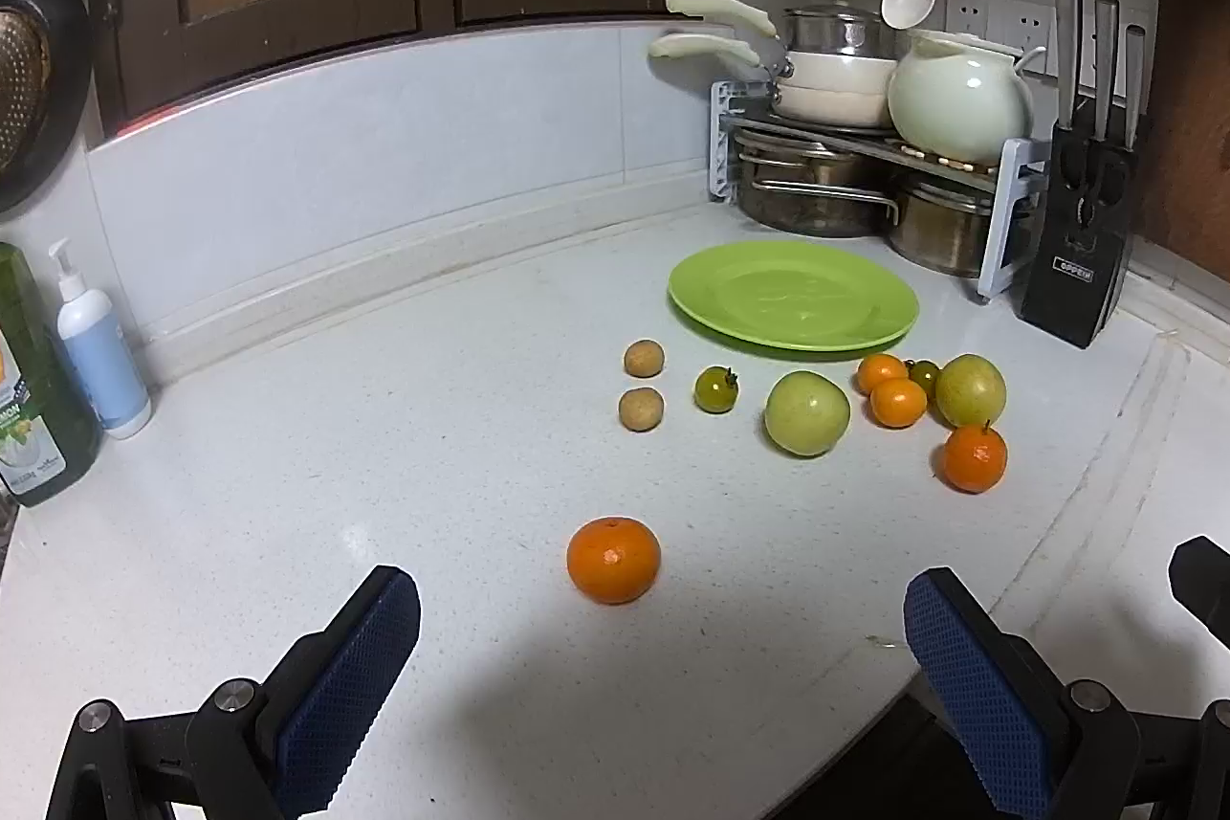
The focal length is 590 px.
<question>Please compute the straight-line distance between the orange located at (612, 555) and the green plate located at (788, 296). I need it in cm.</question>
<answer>I get 34.5 cm.</answer>
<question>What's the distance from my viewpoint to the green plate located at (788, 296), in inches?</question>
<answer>I'd say 20.6 in.</answer>
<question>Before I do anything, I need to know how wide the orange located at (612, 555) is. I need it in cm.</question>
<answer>Around 4.2 cm across.</answer>
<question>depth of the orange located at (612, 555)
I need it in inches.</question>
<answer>Its depth is about 9.9 in.</answer>
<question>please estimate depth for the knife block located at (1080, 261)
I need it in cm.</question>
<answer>Close to 43.4 cm.</answer>
